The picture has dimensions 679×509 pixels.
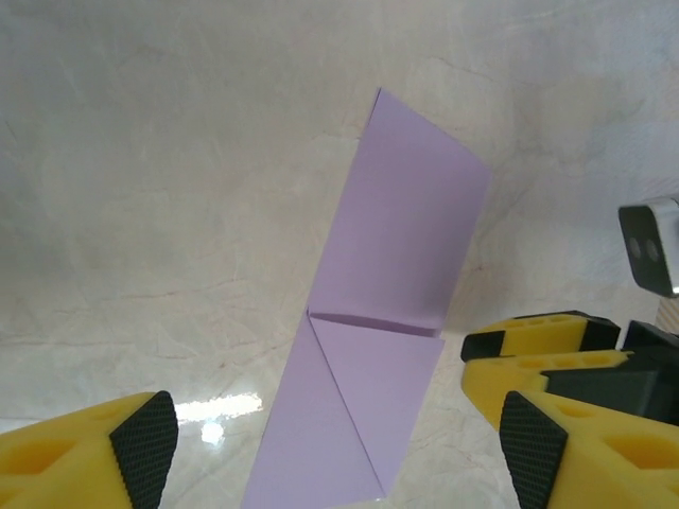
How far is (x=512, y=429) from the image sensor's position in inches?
3.49

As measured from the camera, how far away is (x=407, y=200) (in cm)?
20.8

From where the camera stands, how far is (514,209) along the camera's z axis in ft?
0.906

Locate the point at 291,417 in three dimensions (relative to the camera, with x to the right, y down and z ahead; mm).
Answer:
(-19, 71, 183)

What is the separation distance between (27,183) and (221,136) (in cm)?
5.8

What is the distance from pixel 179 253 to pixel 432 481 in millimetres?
226

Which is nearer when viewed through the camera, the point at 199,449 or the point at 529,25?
the point at 199,449

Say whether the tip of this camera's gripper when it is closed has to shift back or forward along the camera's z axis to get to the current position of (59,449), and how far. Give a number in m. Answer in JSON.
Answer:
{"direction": "back", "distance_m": 0.022}

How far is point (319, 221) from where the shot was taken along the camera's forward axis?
17.6 centimetres

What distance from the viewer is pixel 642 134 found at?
41.5cm

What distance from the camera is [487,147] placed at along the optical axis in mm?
245

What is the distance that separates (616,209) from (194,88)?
0.420 meters

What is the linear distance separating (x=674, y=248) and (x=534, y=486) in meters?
0.146

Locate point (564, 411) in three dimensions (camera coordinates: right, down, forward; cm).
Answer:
(4.4, 3.0, 7.8)

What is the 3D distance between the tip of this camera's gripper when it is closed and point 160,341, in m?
0.077

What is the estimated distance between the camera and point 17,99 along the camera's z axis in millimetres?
107

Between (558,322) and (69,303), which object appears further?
(558,322)

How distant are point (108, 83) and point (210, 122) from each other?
0.032m

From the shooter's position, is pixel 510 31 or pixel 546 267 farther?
pixel 546 267

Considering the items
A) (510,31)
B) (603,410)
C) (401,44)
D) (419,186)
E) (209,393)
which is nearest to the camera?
(603,410)

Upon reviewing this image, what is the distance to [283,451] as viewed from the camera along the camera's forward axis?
0.183 meters

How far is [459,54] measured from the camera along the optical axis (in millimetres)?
215

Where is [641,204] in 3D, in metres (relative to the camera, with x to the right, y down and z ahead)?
(0.138, -0.023, 0.185)

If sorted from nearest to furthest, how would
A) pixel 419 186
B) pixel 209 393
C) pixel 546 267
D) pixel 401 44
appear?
pixel 209 393, pixel 401 44, pixel 419 186, pixel 546 267

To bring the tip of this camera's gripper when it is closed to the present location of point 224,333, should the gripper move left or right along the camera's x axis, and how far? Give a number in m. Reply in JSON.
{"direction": "left", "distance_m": 0.042}

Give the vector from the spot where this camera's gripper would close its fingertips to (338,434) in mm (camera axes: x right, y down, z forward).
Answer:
(2, 53, 112)

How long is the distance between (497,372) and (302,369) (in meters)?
0.082
